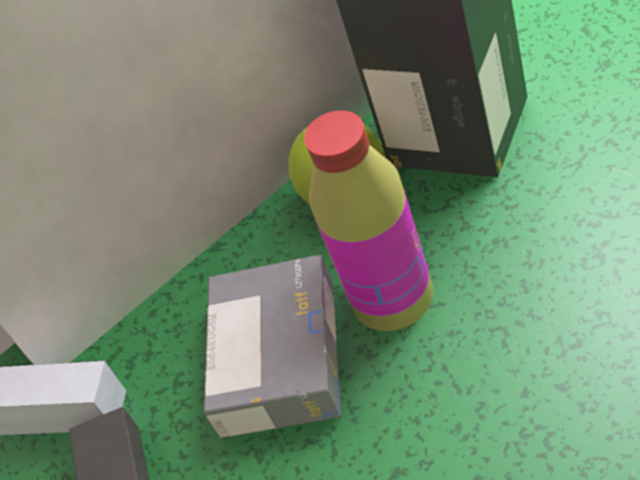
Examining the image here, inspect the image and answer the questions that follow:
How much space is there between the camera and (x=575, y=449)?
0.552m

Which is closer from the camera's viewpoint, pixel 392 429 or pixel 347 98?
pixel 392 429

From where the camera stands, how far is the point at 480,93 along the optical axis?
24.60 inches

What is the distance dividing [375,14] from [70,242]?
21.5 centimetres

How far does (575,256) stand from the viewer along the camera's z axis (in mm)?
627

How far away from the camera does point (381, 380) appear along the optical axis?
608mm

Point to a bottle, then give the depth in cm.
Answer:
[366,224], 55.8 cm

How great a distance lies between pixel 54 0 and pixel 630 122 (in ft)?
1.154

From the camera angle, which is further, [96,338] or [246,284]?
[96,338]

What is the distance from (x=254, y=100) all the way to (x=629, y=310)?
0.827 feet

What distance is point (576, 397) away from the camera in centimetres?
57.0

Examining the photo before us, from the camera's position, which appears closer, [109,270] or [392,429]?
[392,429]

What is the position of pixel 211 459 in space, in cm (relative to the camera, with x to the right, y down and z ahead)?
(-5.9, 12.0, 60.5)

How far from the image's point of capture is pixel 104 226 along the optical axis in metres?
0.641

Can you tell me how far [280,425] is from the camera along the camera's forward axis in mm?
604

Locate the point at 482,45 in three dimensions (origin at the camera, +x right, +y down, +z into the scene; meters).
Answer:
(0.091, -0.109, 0.616)

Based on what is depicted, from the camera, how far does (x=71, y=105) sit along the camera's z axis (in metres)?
0.586

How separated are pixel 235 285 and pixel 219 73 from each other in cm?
12.4
